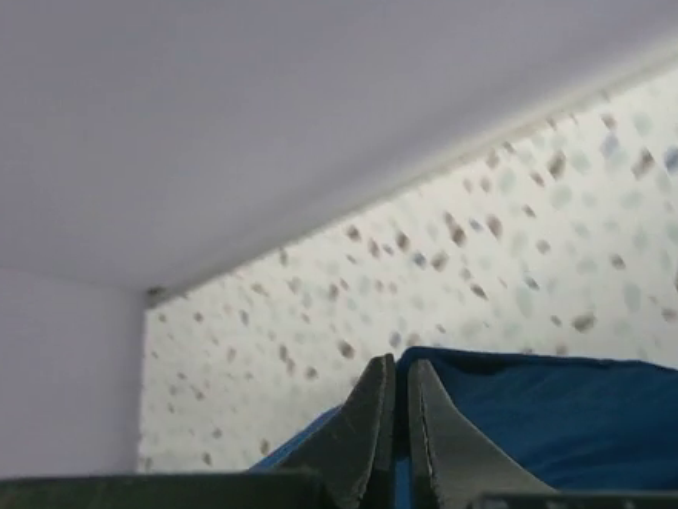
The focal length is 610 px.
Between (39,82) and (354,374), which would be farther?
(354,374)

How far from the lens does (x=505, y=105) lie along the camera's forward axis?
0.53 metres

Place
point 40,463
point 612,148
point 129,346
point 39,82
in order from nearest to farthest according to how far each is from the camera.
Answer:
point 612,148, point 39,82, point 40,463, point 129,346

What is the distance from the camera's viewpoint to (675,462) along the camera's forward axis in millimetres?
337

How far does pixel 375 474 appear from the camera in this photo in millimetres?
75

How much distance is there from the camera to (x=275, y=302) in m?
0.75

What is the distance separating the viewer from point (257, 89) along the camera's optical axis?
522 mm

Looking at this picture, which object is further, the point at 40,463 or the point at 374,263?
the point at 40,463

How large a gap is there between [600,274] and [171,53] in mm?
365

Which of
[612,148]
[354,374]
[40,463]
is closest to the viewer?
[612,148]

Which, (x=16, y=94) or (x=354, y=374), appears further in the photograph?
(x=354, y=374)

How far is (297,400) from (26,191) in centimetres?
37.5

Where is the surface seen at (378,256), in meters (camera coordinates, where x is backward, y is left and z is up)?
(-0.630, -0.042, -0.002)

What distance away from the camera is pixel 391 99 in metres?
0.53

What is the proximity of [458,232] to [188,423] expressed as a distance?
1.674 ft

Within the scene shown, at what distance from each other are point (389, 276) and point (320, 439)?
0.52 m

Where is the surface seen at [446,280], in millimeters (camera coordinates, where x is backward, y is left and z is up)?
(-553, -100, -24)

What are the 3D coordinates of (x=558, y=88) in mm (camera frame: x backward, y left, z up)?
(-496, -184, 139)

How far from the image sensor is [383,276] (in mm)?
618

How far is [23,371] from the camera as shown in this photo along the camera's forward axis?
36.57 inches

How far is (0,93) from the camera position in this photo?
1.756 ft

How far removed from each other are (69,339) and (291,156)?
0.56 m

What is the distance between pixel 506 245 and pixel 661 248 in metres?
0.13
